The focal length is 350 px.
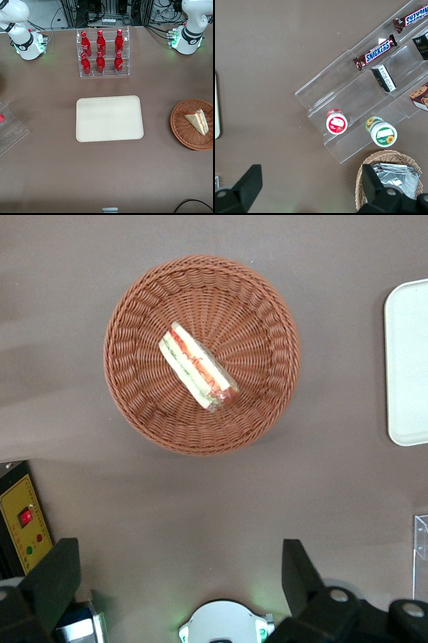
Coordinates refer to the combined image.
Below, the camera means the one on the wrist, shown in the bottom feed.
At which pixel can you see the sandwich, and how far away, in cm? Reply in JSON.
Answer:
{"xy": [196, 367], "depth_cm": 47.5}

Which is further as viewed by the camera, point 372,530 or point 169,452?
point 372,530

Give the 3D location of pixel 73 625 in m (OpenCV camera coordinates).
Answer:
(-0.268, 0.375, 0.646)

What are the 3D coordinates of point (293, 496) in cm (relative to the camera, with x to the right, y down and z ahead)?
(14.6, 12.5, 64.1)

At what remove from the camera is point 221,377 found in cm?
46.0

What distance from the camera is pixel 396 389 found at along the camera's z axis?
57.9 cm

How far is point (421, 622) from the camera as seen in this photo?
0.297 ft

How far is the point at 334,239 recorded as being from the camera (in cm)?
51.4

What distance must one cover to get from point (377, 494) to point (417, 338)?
0.279 meters

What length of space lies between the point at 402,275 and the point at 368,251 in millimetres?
65

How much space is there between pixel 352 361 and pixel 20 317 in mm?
543

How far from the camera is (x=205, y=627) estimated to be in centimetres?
65.8

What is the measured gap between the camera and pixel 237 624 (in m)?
0.656

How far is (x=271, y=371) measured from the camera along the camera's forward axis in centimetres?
55.2

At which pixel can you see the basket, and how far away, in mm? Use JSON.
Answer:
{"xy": [137, 392], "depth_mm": 561}

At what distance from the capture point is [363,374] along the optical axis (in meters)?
0.573

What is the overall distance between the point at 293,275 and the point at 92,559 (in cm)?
63.7

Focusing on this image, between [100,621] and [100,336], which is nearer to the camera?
[100,336]

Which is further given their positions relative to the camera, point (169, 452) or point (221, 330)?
point (169, 452)
